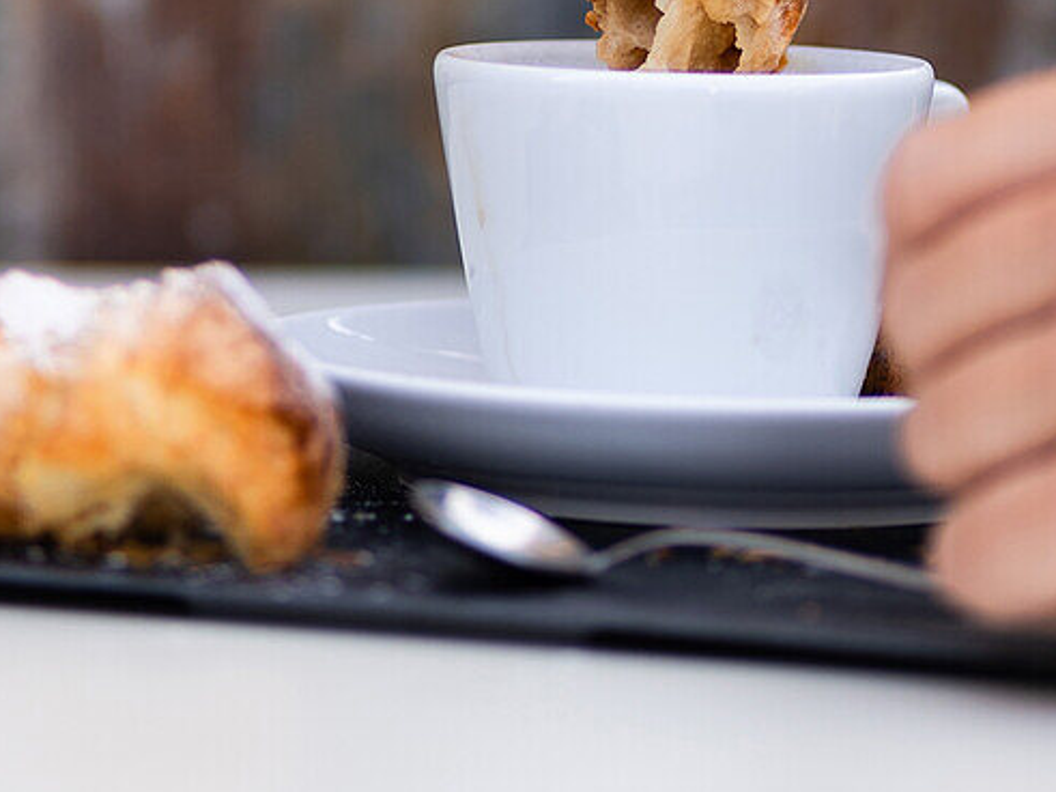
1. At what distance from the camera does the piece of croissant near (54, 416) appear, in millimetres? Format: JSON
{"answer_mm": 583}
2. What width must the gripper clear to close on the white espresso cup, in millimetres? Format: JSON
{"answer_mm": 76}
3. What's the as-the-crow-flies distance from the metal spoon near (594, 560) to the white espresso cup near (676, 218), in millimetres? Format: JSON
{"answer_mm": 81}
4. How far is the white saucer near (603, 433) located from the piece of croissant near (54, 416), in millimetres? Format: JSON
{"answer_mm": 93}
